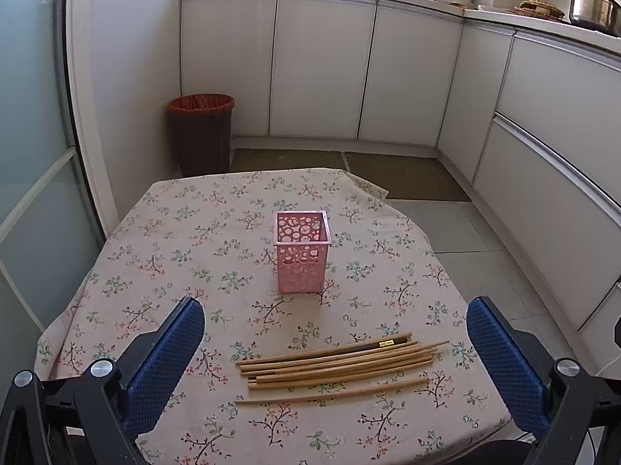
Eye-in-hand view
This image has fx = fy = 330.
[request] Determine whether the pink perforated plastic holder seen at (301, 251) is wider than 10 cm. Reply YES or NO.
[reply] NO.
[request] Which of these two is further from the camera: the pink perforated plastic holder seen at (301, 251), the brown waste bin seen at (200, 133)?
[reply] brown waste bin
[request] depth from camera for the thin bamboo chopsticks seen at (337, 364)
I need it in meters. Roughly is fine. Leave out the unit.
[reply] 0.37
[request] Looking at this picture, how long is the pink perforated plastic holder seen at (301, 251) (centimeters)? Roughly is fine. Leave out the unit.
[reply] 12
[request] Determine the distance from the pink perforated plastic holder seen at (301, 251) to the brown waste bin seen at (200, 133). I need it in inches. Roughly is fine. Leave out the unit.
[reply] 33
